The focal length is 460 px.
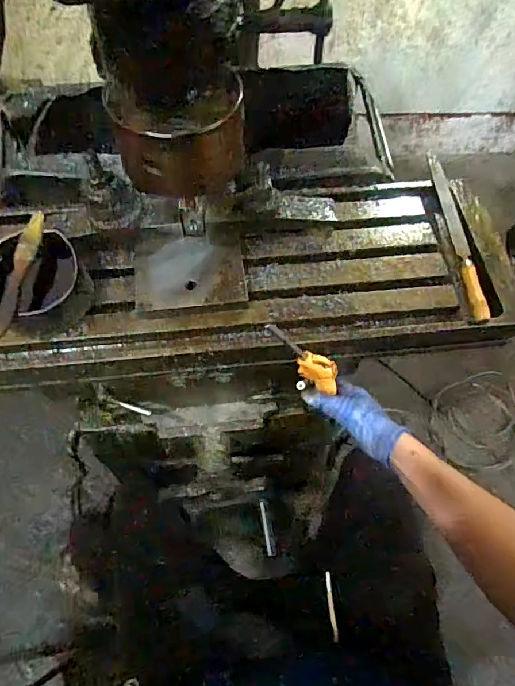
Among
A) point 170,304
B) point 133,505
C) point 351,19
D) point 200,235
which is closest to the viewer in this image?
point 170,304

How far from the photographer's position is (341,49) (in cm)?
155.0

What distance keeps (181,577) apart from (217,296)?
1.223 ft

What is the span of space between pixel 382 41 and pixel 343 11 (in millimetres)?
165

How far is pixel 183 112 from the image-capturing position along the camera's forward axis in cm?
41.0

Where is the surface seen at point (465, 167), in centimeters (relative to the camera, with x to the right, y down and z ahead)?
(90.7, -76.6, 201.1)

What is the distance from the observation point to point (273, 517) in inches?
25.17

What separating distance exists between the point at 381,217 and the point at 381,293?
12.2cm

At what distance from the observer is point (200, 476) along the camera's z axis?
0.651 meters

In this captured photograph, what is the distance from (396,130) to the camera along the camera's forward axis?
1821mm

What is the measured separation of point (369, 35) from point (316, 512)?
1538mm

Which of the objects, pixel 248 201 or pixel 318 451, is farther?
pixel 318 451

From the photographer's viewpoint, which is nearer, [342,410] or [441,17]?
[342,410]

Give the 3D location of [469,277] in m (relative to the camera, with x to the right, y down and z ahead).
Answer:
(0.259, -0.080, 0.564)

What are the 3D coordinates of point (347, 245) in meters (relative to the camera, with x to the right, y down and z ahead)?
(0.118, -0.128, 0.604)

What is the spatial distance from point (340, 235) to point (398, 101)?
1387 millimetres

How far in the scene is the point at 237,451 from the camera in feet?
2.165

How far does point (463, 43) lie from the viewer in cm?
154.6

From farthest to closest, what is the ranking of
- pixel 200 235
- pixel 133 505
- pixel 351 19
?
pixel 351 19 > pixel 133 505 > pixel 200 235

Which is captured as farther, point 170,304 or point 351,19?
point 351,19

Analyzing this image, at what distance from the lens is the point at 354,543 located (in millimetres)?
581

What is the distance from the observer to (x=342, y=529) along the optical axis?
0.597 metres

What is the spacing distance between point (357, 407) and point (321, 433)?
117 millimetres
